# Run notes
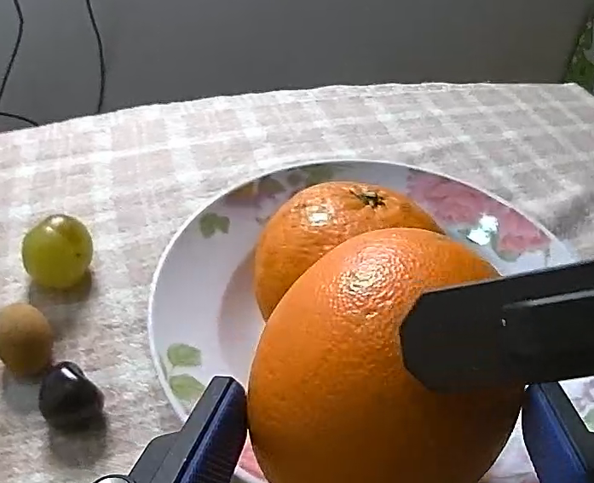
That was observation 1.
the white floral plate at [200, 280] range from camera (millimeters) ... 202
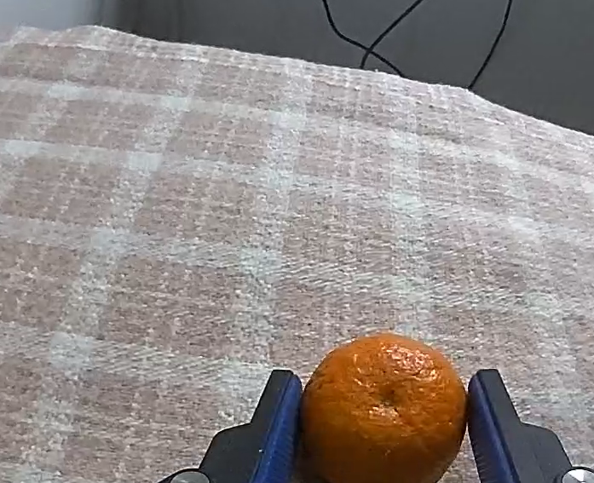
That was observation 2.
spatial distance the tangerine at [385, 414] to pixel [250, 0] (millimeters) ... 471
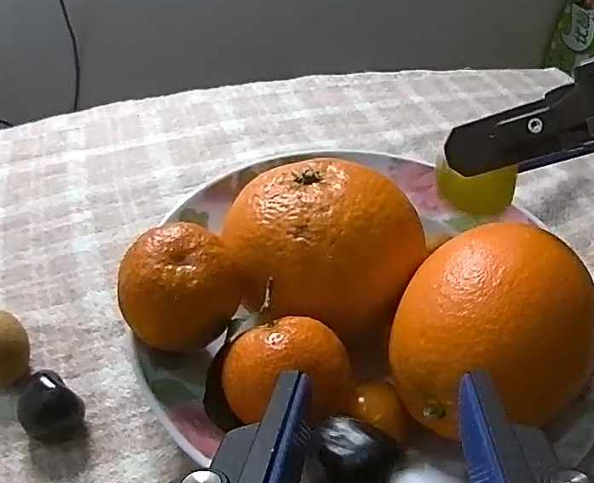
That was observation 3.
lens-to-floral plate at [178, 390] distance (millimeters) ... 151
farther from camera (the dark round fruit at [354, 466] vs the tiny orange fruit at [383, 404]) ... tiny orange fruit
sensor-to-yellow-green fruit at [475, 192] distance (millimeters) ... 182
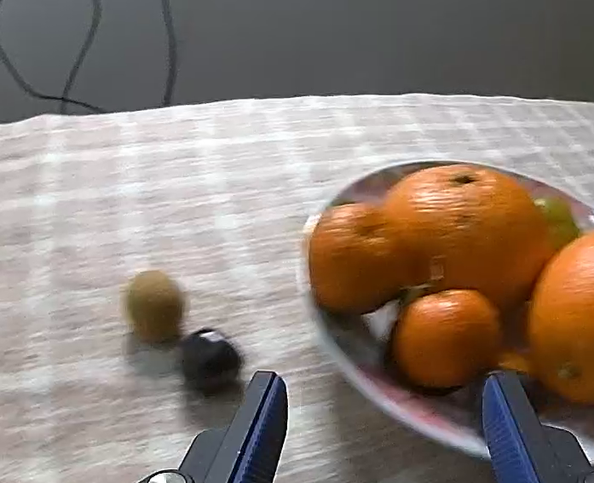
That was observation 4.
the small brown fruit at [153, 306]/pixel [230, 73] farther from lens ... pixel [230, 73]
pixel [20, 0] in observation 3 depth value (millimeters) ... 467
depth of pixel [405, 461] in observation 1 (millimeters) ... 94
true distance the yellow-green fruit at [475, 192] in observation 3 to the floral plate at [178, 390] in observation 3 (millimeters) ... 123
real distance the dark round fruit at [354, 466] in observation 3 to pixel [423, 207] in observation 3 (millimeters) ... 144
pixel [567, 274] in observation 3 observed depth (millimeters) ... 139
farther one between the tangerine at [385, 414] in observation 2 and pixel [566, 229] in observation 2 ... pixel [566, 229] in observation 2
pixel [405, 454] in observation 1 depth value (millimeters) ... 94
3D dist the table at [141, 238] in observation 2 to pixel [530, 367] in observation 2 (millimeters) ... 128
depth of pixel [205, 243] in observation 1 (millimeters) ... 213
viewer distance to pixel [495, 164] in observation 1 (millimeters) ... 332
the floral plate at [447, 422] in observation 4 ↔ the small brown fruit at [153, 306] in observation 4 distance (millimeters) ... 117
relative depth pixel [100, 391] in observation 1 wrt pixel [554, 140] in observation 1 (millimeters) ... -187
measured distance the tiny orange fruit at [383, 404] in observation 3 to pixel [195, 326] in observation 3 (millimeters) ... 61
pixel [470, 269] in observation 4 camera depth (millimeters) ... 184
